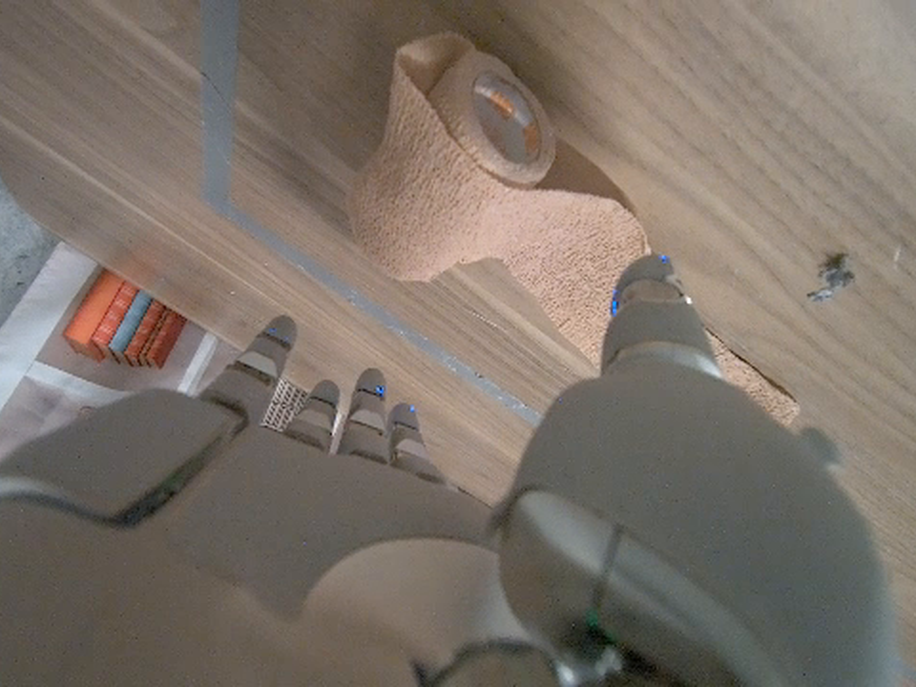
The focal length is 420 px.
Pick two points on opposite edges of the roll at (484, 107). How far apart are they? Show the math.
Real size ~ 4.5 cm
Edge pixels: (448, 69), (545, 172)
Size in the image = sqrt((545 - 448)**2 + (172 - 69)**2) = 141 px
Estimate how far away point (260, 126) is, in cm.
22.6
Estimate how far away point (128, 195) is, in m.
0.336
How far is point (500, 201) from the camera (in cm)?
14.4
